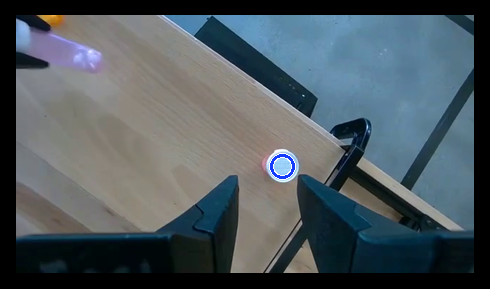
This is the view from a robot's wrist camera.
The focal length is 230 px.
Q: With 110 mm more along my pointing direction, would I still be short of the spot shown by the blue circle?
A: No
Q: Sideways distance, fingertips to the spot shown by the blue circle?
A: Right 16 mm
